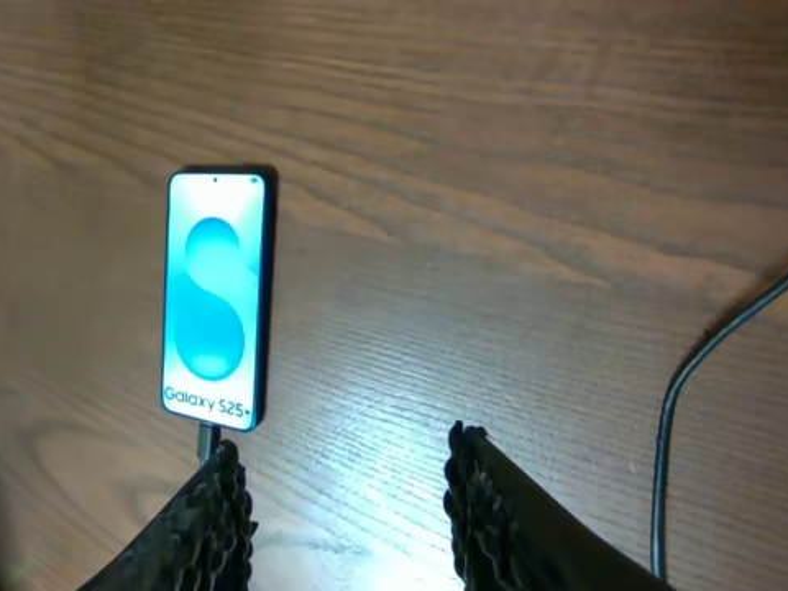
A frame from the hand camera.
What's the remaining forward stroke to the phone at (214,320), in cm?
22.1 cm.
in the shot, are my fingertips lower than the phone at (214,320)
Yes.
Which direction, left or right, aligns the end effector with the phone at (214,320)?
Left.
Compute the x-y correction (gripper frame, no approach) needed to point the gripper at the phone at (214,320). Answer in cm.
Left 7.3 cm, down 8.2 cm.
